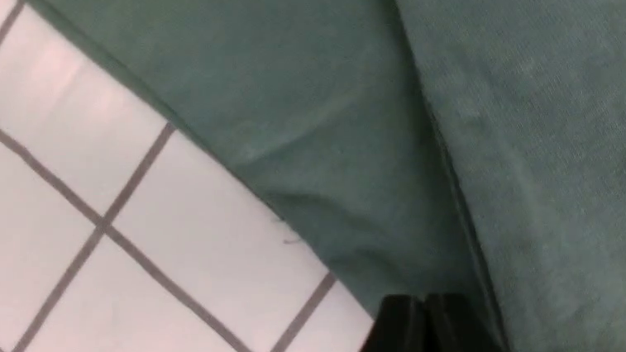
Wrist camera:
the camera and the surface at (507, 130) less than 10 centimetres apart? no
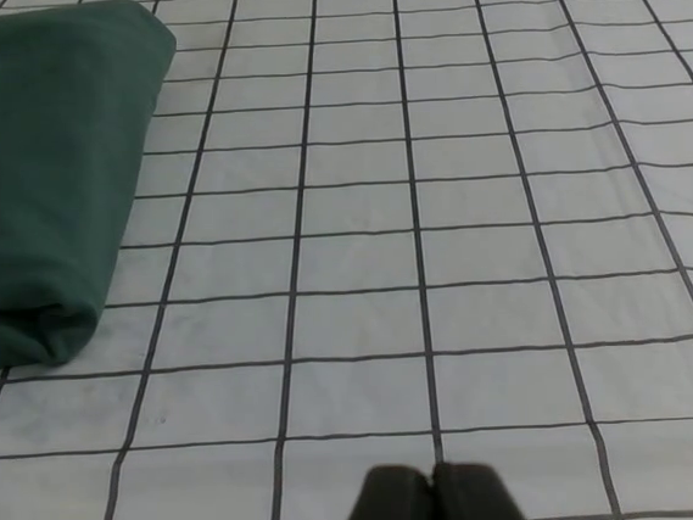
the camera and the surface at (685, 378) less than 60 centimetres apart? yes
